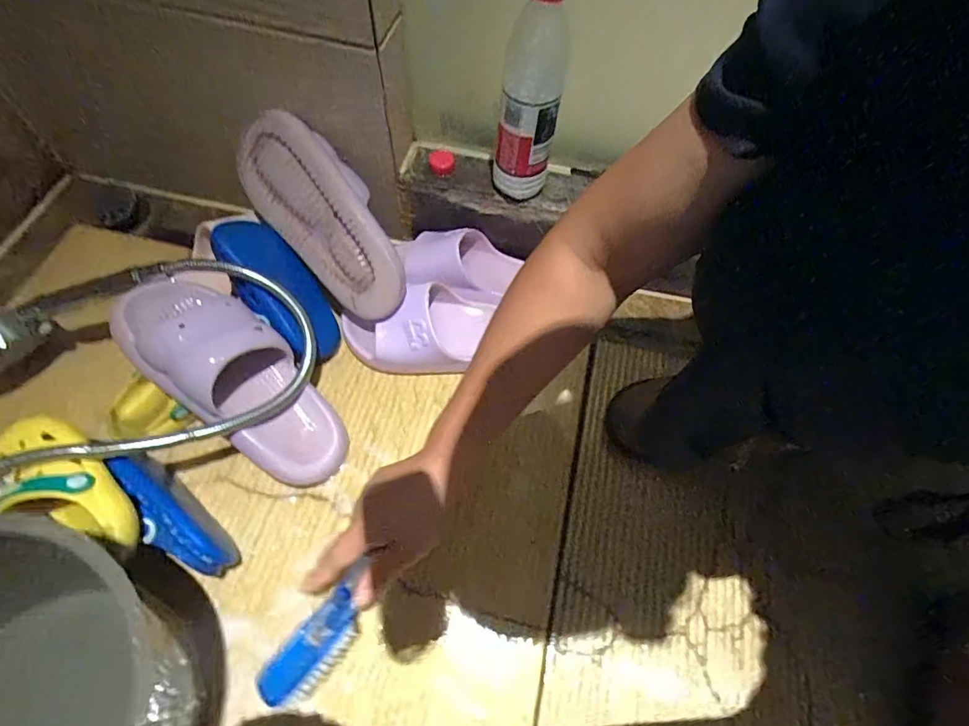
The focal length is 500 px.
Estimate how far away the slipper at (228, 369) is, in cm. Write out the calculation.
Edges: (124, 294), (340, 467)
Real size parallel to the image plane ≈ 28.2 cm
Size in pixels = √((340 − 124)² + (467 − 294)²) = 277 px
Depth = focal length × real size / size in pixels = 500 × 28.2 / 277 = 50.9 cm
